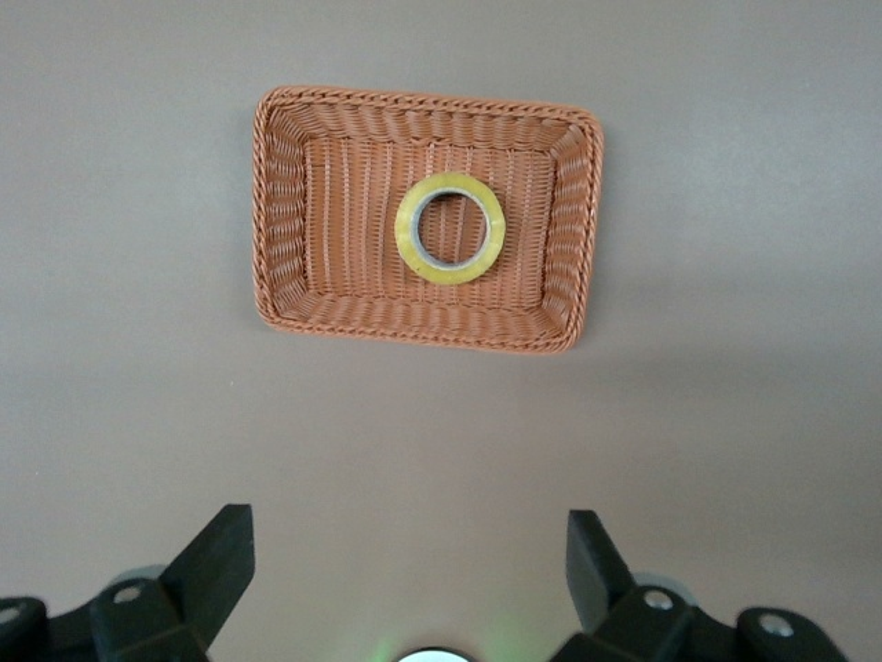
**Between the tape roll and the brown basket at pixel [341, 155], which one has the shorter length in reality?
(A) the tape roll
(B) the brown basket**
A

**Toward the brown basket at pixel [341, 155], does the tape roll need to move up or down in the image?
(A) down
(B) up**
B

